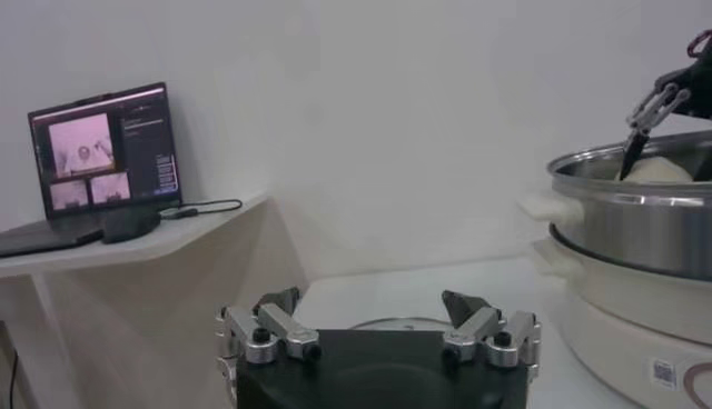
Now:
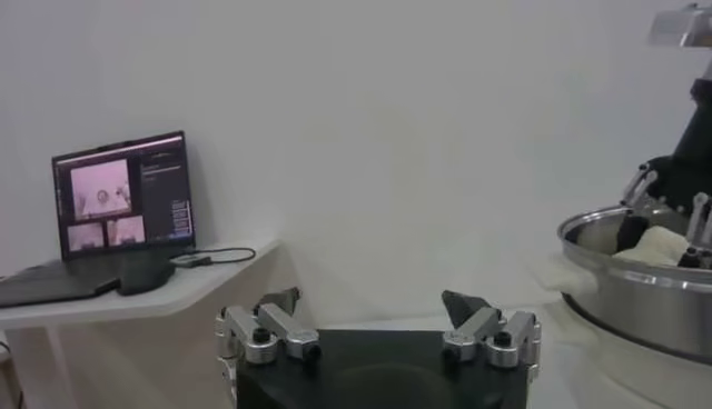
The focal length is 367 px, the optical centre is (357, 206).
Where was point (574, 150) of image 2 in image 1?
[567, 96]
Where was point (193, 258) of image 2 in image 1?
[178, 210]
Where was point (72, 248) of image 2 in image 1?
[56, 206]
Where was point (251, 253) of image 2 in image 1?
[238, 204]
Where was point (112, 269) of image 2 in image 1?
[96, 221]
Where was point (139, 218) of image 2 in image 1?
[123, 174]
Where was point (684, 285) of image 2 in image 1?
[672, 201]
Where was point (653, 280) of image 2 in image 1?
[642, 200]
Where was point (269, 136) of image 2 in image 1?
[254, 86]
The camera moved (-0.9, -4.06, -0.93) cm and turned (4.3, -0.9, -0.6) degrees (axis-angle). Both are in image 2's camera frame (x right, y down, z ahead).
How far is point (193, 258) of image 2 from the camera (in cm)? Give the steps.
Match in image 1: (178, 210)
Lens distortion: small
Corrected for the turn = (178, 210) rotated by (-4.3, 0.9, 0.6) degrees = (184, 236)
Disparity in y = 236 − 258 = -22 px
Pixels from centre = 236 − 206 = 30 px
Depth = (focal length × move down − pixels from centre × move ahead) ÷ disparity = (367 × (-4.06) − 30 × (-0.93)) ÷ (-22) = (-1490.02 − (-27.9)) ÷ (-22) = -1462.12 ÷ (-22) = 66.5 cm
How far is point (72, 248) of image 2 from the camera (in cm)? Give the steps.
Match in image 1: (56, 206)
Lens distortion: small
Corrected for the turn = (56, 206) rotated by (-4.3, 0.9, 0.6) degrees = (65, 230)
Disparity in y = 230 − 248 = -18 px
Pixels from centre = 230 − 206 = 24 px
Depth = (focal length × move down − pixels from centre × move ahead) ÷ disparity = (367 × (-4.06) − 24 × (-0.93)) ÷ (-18) = (-1490.02 − (-22.32)) ÷ (-18) = -1467.7 ÷ (-18) = 81.5 cm
